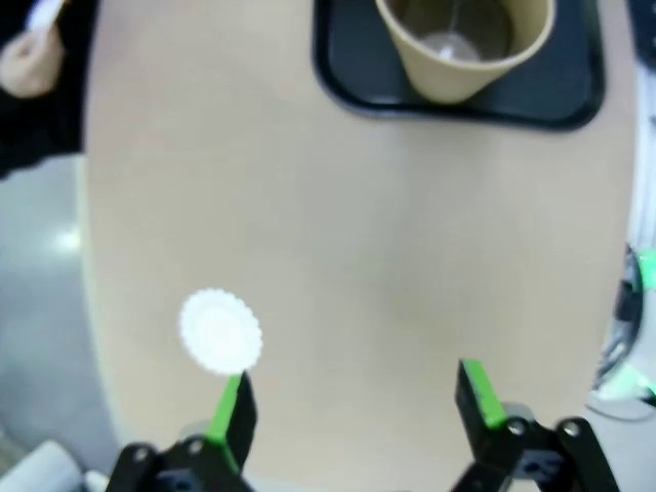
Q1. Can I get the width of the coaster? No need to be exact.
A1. Approximately 10cm.

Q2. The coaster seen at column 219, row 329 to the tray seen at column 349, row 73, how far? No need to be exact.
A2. Approximately 29cm.

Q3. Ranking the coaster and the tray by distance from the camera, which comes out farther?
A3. The coaster.

